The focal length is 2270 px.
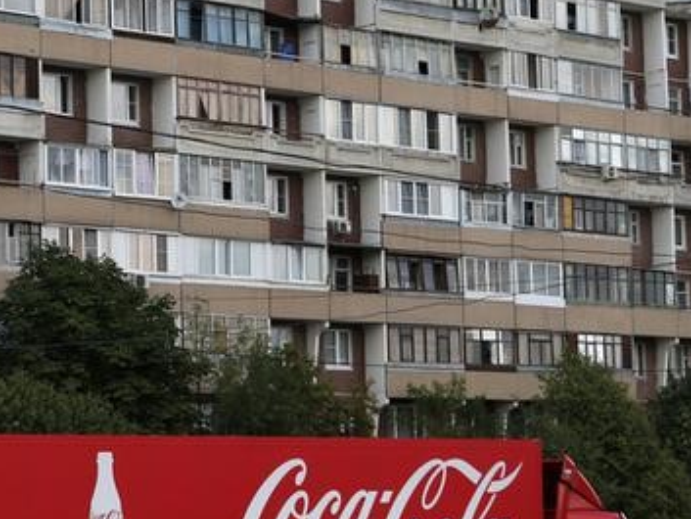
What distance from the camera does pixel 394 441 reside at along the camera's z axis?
3847cm

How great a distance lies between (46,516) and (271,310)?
45.3 meters

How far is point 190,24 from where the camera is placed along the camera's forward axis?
7746cm

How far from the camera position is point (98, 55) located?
74446mm

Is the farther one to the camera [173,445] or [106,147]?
[106,147]

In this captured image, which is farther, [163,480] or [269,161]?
[269,161]

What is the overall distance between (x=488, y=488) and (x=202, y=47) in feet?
131

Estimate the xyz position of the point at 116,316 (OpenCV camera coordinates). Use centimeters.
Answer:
(-704, 175, 6971)

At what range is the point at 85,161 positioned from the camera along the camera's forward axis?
7403 centimetres

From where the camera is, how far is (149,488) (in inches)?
1361

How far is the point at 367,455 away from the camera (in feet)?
124

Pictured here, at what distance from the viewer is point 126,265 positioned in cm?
7451

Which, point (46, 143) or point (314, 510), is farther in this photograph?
point (46, 143)

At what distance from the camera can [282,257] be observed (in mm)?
78987

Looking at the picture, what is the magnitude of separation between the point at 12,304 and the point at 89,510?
36.0 m

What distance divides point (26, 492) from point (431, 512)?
8.26 m

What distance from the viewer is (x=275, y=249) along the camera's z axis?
258 feet

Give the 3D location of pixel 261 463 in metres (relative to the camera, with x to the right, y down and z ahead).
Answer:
(-1.34, 3.24, 36.14)

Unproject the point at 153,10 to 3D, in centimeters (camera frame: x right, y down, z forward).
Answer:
(-645, -836, 7620)

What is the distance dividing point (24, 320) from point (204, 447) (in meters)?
34.3

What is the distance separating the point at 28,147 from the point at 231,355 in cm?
939
